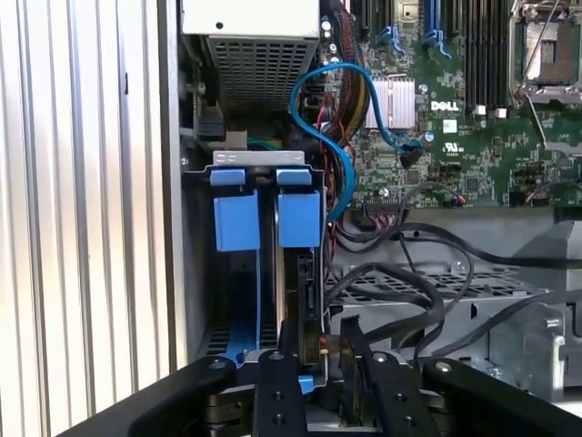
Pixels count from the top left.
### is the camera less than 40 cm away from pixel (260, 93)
Yep

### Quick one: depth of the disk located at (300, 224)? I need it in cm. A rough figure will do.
18 cm

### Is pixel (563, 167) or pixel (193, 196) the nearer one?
Pixel (193, 196)

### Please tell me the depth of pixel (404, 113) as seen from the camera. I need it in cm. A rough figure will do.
31 cm

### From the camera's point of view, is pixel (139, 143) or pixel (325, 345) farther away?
Pixel (139, 143)

